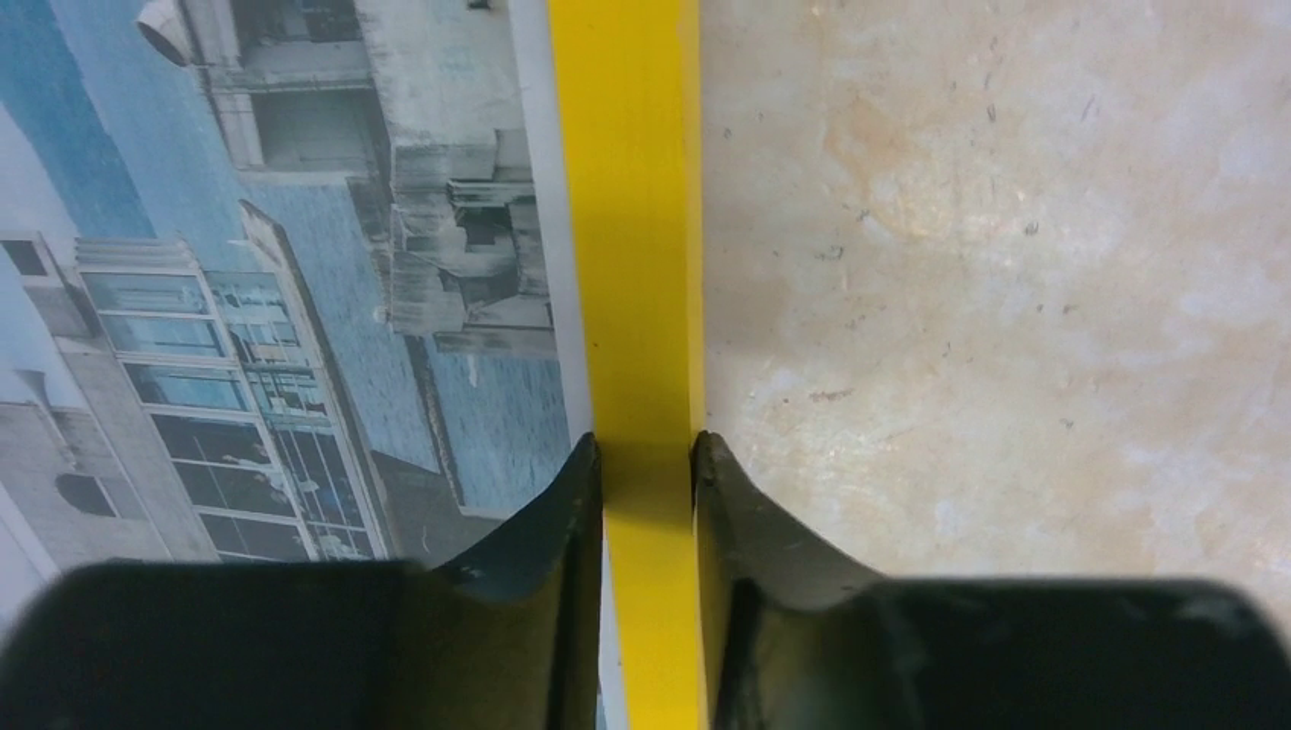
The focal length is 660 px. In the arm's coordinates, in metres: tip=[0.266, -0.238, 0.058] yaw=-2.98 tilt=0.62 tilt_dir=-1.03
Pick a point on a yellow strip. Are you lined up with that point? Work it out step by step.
Yellow strip: at (624, 41)
Spot straight below the gripper: (656, 450)
Offset right in the image: about 0.000 m
Offset up in the image: about 0.080 m
Image right, in the arm's axes = (cos(yaw), sin(yaw)) = (cos(-2.98), sin(-2.98)) = (-0.987, -0.161)
Image up, in the arm's axes = (-sin(yaw), cos(yaw)) = (0.161, -0.987)
Move = offset right * image right + offset up * image up = 0.000 * (-0.987, -0.161) + 0.080 * (0.161, -0.987) = (0.013, -0.079) m
New position = tip + move = (0.266, -0.238) + (0.013, -0.079) = (0.279, -0.317) m
Distance to move = sqrt(0.013^2 + (-0.079)^2) = 0.080 m
Lined up (within 0.02 m)? 0.080 >= 0.02, so no
